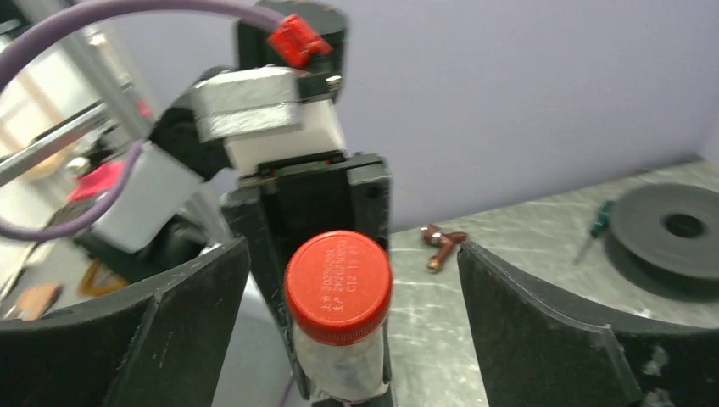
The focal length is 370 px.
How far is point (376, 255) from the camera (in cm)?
13.5
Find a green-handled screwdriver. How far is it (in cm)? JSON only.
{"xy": [600, 225], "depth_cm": 66.2}
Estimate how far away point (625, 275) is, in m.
0.60
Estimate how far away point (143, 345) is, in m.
0.08
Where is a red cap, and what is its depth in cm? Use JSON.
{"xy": [337, 275], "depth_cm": 13.0}
